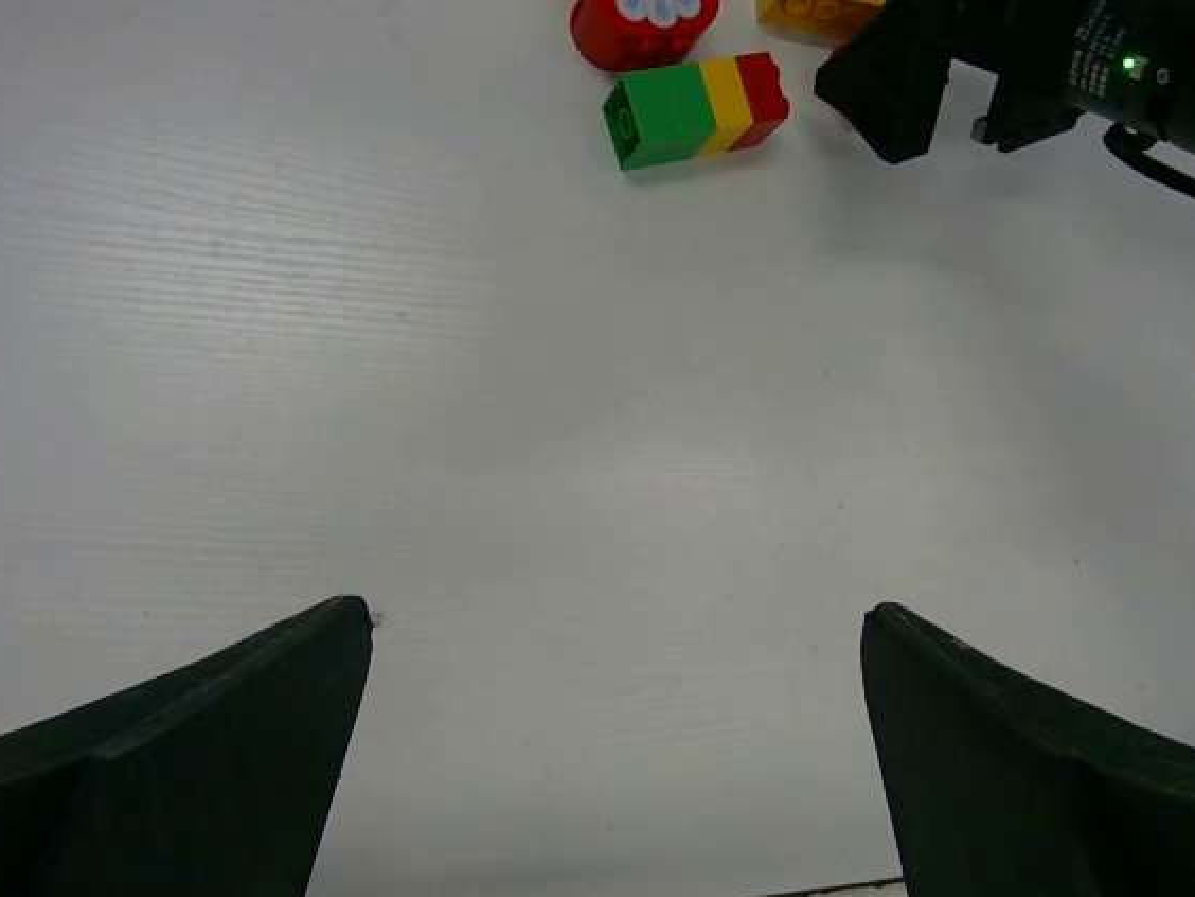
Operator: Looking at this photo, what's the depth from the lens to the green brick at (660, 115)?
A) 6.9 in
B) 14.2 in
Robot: B)
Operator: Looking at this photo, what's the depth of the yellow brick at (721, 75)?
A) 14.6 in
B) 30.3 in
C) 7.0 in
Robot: A)
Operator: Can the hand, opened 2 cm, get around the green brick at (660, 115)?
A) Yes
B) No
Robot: B)
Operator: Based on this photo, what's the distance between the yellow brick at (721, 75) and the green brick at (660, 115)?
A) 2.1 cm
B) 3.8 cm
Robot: B)
